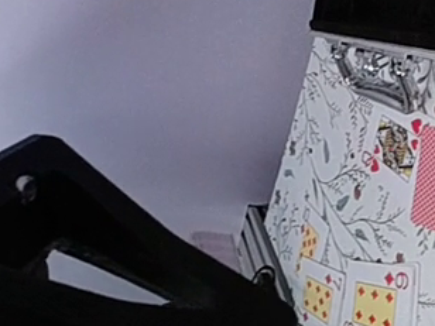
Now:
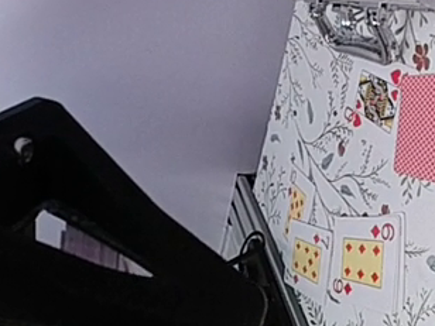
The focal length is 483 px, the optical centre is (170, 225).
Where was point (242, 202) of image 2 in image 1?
[252, 234]
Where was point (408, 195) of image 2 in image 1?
[424, 246]
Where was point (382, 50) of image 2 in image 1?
[403, 98]
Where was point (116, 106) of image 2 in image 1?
[130, 134]
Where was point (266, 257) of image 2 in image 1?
[276, 292]
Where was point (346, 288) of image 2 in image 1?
out of view
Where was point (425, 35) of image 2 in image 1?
out of view
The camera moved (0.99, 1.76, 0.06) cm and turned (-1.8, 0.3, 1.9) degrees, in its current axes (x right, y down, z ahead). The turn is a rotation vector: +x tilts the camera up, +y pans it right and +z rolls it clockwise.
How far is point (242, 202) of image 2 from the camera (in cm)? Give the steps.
Match in image 1: (252, 234)
Lens distortion: small
Without the rotation = (252, 234) rotated by (1.8, -0.3, -1.9) degrees = (249, 216)
Parallax in y = 216 - 202 = 14 px
Pixels from centre = 216 - 225 = -9 px
Depth = (focal length * move down - pixels from centre * move ahead) / parallax = (483 * 1.76 - (-9) * 0.06) / 14 = (850.08 - (-0.54)) / 14 = 850.62 / 14 = 60.8 cm
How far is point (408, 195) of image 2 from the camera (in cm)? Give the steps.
Match in image 1: (424, 246)
Lens distortion: too large to triangulate
Depth by eye: about 27.3 cm
